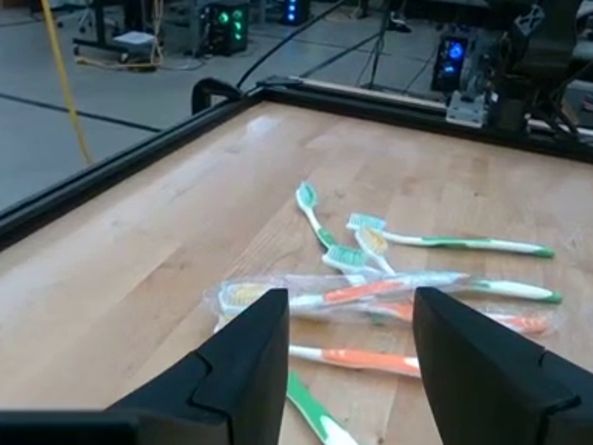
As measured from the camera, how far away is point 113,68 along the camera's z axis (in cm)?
428.8

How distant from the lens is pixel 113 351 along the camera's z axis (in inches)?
11.69

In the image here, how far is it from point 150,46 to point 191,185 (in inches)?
174.26

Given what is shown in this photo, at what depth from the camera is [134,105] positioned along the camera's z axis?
346.3 centimetres

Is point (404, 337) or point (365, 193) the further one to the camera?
point (365, 193)

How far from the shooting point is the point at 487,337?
78mm

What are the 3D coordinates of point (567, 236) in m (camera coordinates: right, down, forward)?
(0.260, 0.013, 0.472)

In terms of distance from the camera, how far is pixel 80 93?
359.7cm

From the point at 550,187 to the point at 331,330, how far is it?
389 millimetres

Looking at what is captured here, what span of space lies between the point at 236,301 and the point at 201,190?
0.645ft

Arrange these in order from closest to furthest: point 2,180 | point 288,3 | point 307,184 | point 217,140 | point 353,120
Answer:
point 307,184
point 217,140
point 353,120
point 2,180
point 288,3

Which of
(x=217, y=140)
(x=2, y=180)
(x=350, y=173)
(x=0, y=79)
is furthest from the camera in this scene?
(x=0, y=79)

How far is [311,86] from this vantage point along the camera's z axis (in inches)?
32.01

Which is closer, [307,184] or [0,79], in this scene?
[307,184]

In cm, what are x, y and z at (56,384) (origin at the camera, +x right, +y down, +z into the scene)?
(-13.1, 8.8, 27.2)

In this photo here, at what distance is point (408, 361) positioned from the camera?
0.298 m

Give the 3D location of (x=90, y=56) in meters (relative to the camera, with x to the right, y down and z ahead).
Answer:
(-1.878, -1.514, 4.527)

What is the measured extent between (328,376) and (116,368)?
0.400 ft

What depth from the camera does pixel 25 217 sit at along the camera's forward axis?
40.0cm

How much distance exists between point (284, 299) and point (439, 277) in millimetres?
272

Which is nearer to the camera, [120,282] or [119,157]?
[120,282]

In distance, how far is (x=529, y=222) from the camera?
1.614 feet

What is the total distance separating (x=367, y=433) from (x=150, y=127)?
309.7 centimetres
